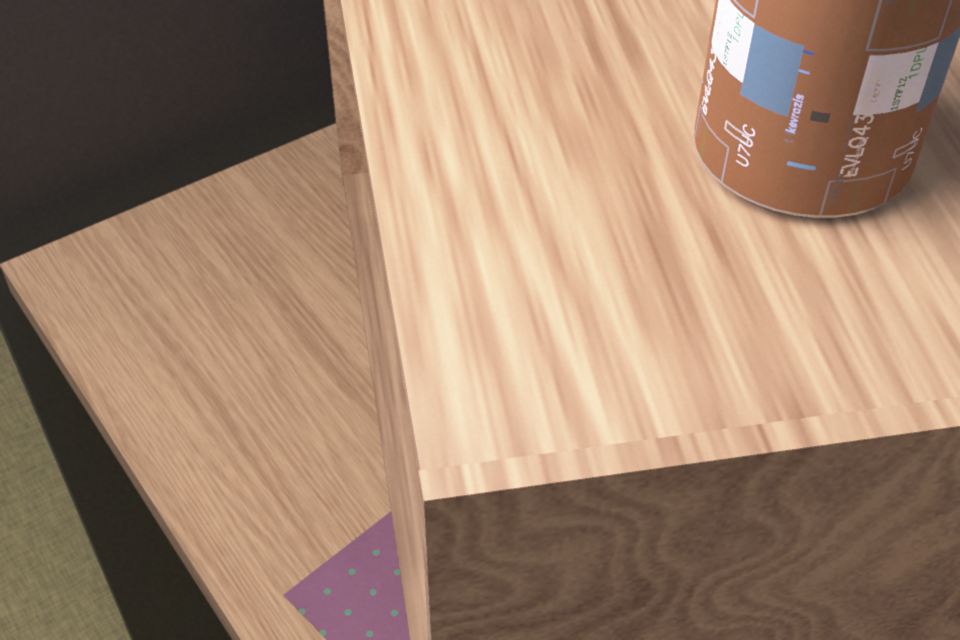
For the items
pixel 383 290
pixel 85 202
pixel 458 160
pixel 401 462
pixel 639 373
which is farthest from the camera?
pixel 85 202

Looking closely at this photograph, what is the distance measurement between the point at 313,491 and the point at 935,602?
0.357 meters

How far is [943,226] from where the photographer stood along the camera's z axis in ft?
1.287

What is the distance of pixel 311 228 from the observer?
2.677 feet

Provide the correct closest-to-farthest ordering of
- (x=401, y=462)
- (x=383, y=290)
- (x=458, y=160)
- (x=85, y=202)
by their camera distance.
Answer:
1. (x=458, y=160)
2. (x=401, y=462)
3. (x=383, y=290)
4. (x=85, y=202)

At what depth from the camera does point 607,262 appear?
1.247ft

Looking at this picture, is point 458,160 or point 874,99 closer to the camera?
point 874,99

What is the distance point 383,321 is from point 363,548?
157mm

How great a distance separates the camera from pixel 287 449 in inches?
27.17

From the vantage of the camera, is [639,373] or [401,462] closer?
[639,373]

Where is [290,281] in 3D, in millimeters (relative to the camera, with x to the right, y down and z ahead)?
(-122, -25, 782)

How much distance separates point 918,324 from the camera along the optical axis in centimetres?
36.3

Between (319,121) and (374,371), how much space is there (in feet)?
0.952

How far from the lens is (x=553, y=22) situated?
0.471 meters

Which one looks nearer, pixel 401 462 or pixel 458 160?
pixel 458 160

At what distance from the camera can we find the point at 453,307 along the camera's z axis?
0.367 m

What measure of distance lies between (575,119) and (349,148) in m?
0.414

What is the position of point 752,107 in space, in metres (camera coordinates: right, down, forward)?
(0.083, -0.065, 0.371)

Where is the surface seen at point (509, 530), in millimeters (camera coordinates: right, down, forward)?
(8, 58, 336)

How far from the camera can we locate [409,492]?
2.160 feet

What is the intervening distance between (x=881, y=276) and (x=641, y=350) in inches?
3.28

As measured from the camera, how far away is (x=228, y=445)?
2.270ft

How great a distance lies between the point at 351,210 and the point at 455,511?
51.1 cm
